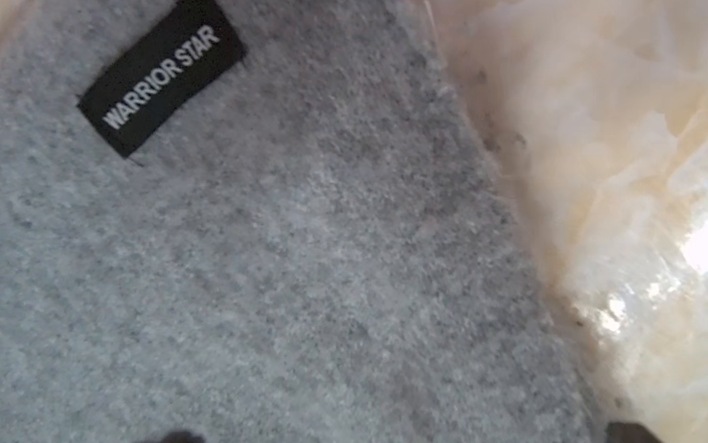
Query: Find a black label. Give the pixel, then the depth in centimeters.
Result: [162, 70], 14.7 centimeters
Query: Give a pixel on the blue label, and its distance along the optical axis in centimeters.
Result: blue label not visible
Query: Find the depth of the spot at pixel [297, 334].
Result: roughly 16.7 centimeters
Query: How far is the spot at pixel [690, 311] from the spot at pixel [117, 317]?
Result: roughly 19.4 centimeters
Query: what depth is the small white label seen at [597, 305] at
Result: no small white label in view
